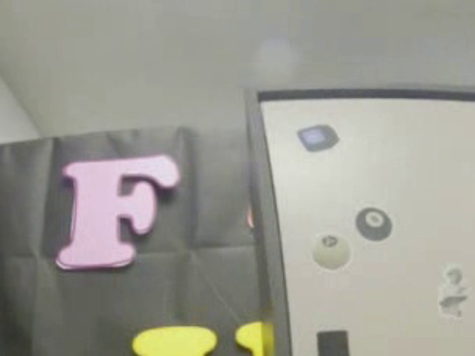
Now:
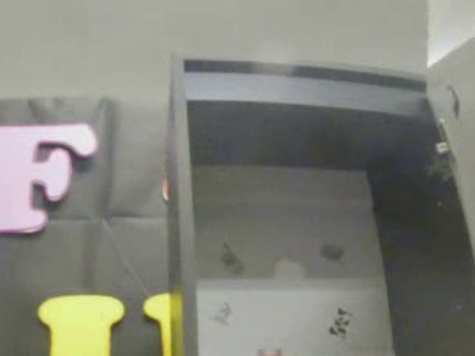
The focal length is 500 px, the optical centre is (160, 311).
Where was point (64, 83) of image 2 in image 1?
[143, 116]
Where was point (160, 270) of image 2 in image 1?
[250, 298]
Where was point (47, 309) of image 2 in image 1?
[141, 341]
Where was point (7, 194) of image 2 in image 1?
[94, 229]
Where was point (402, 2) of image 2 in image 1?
[466, 10]
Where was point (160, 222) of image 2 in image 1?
[247, 250]
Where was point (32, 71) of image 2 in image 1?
[111, 106]
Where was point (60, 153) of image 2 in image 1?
[143, 186]
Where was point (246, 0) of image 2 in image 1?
[315, 11]
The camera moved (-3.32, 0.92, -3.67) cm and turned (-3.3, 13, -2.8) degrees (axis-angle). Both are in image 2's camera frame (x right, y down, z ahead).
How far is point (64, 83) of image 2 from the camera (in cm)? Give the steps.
Same point in image 1: (143, 116)
Lens distortion: too large to triangulate
Depth by eye ≈ 258.9 cm
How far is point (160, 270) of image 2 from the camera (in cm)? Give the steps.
Same point in image 1: (250, 298)
Lens distortion: too large to triangulate
Depth by eye ≈ 107.5 cm
